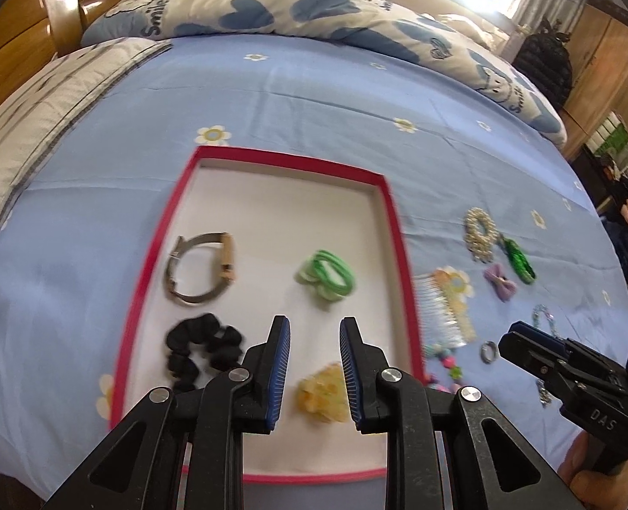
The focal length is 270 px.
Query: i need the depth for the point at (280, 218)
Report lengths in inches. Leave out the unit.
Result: 10.0
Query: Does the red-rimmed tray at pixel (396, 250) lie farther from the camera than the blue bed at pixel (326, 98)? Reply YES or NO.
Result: NO
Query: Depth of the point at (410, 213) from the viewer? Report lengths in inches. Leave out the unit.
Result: 11.9
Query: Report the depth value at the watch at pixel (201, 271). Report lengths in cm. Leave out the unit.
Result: 20.7
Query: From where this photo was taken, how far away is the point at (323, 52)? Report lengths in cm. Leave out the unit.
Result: 54.2
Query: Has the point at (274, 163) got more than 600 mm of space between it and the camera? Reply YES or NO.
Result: NO
